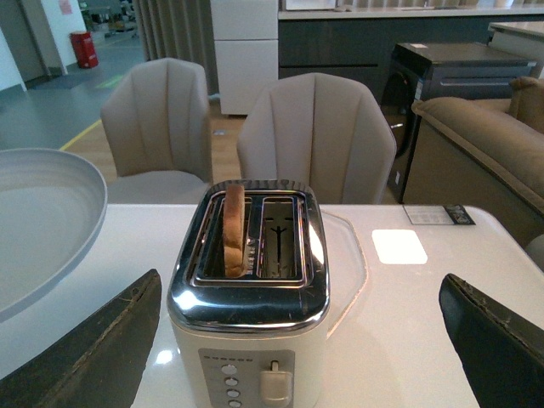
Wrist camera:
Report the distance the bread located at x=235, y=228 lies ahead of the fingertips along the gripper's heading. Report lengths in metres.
0.199 metres along the approach axis.
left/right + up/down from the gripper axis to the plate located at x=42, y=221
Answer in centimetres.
To center the plate located at x=42, y=221 on the tool axis, the gripper moves 21.0 centimetres to the left and 8.8 centimetres down.
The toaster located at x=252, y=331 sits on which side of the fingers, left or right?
Should be left.
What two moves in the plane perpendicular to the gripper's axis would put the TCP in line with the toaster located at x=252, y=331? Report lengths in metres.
Shift 0.024 metres to the left and 0.151 metres down.
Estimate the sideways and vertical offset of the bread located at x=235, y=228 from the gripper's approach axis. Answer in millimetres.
The alignment correction needed for the bread located at x=235, y=228 in the gripper's frame is 44 millimetres to the left and 112 millimetres down.
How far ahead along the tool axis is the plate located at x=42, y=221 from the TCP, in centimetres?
Close to 17.2 centimetres.
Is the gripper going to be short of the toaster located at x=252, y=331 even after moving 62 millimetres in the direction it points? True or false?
true
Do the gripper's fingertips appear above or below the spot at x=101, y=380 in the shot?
In the shot, the gripper's fingertips are above the spot at x=101, y=380.
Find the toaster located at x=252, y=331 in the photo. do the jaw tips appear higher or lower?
In the photo, the jaw tips appear higher than the toaster located at x=252, y=331.
